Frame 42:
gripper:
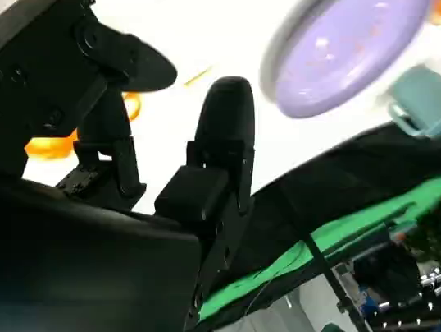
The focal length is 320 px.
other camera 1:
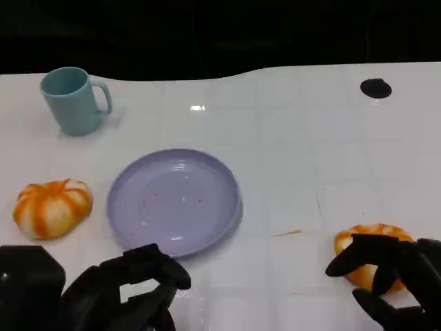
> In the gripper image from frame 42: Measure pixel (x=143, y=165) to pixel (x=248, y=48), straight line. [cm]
Approx. 17.9 centimetres.
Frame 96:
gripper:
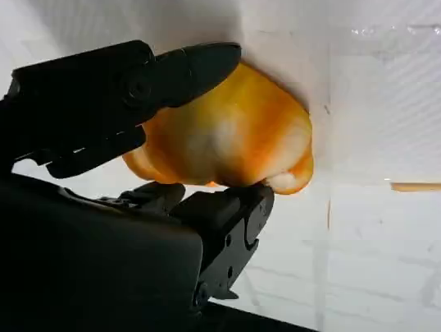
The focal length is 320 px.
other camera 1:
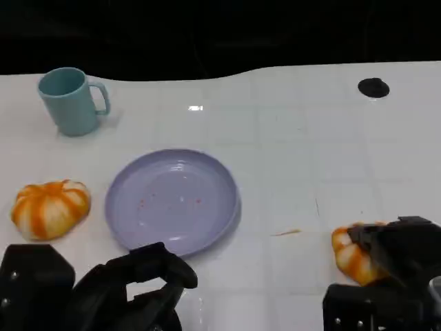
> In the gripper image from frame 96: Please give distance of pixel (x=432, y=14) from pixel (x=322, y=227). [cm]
Approx. 15.9 centimetres.
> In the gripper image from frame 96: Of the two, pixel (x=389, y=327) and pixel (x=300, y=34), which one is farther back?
Pixel (x=389, y=327).
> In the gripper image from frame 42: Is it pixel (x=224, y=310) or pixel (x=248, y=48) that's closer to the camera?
Pixel (x=248, y=48).
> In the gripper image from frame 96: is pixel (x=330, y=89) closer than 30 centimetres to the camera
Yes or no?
Yes.
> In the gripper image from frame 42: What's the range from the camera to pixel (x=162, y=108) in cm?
Approx. 31.7 centimetres.
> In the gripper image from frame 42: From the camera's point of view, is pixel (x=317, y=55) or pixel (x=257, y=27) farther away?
Pixel (x=317, y=55).
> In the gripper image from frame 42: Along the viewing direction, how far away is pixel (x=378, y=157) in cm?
Approx. 92.3 centimetres.
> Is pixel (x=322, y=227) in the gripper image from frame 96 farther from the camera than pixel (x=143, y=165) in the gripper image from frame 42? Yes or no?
No.
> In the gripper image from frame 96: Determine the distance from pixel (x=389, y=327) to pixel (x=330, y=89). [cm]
Approx. 32.7 centimetres.
